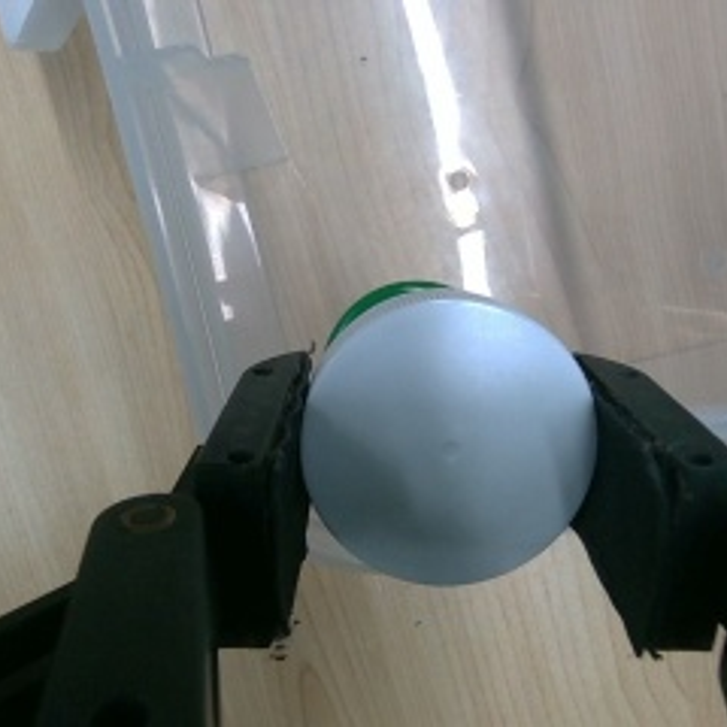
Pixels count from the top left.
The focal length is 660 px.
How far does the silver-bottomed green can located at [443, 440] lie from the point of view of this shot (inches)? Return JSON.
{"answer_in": 3.4}

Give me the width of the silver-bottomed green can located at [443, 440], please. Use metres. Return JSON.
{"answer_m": 0.039}

